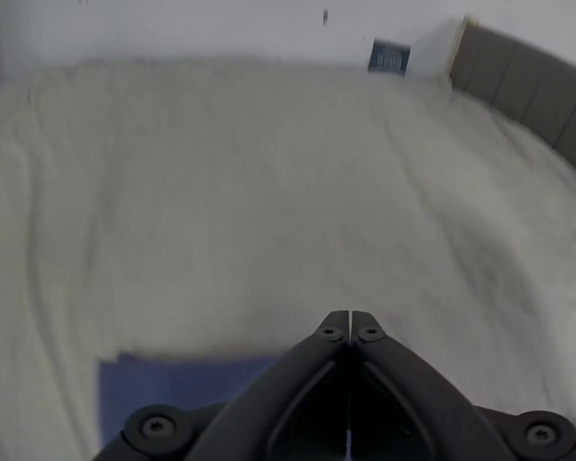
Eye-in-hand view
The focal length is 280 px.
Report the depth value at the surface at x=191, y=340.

0.248 m

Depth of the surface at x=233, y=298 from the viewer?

0.281 m

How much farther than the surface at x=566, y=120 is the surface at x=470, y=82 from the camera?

0.367 m

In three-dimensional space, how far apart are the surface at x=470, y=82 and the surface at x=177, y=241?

1.112 m

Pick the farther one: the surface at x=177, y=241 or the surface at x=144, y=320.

the surface at x=177, y=241

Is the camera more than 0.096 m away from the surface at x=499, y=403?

yes

